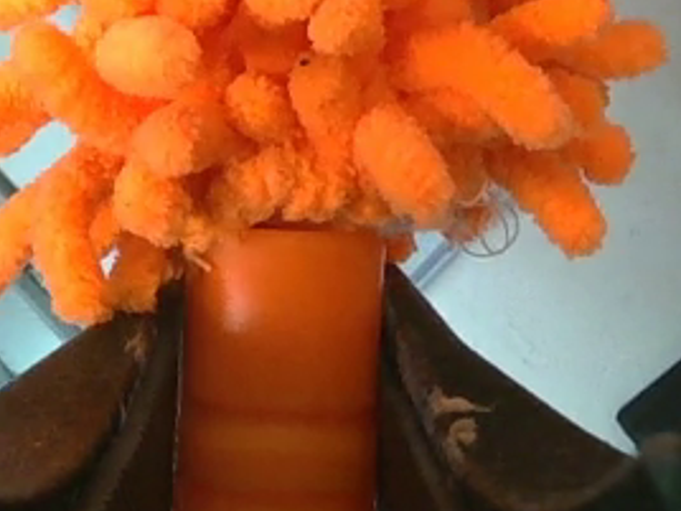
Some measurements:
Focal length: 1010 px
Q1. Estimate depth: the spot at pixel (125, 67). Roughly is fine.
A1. Approximately 10 centimeters.

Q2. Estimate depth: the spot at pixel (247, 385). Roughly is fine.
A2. Approximately 11 centimeters.

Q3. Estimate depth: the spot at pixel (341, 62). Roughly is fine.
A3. Approximately 11 centimeters.

